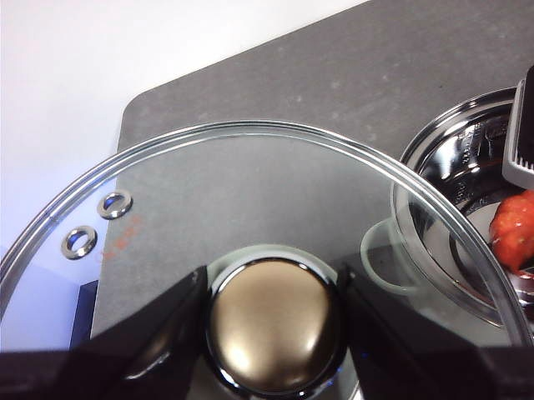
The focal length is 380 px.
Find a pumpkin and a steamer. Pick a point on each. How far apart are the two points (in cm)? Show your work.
Pumpkin: at (516, 230), depth: about 33.4 cm
Steamer: at (455, 180), depth: about 40.3 cm
Gap in the image plane: about 5.2 cm
Depth gap = 40.3 - 33.4 = 6.9 cm
Straight-line distance = sqrt(gap in the image plane^2 + depth gap^2) = sqrt(5.2^2 + 6.9^2) = 8.6 cm
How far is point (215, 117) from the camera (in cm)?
73.4
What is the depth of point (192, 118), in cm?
75.6
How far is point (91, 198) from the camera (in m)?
0.200
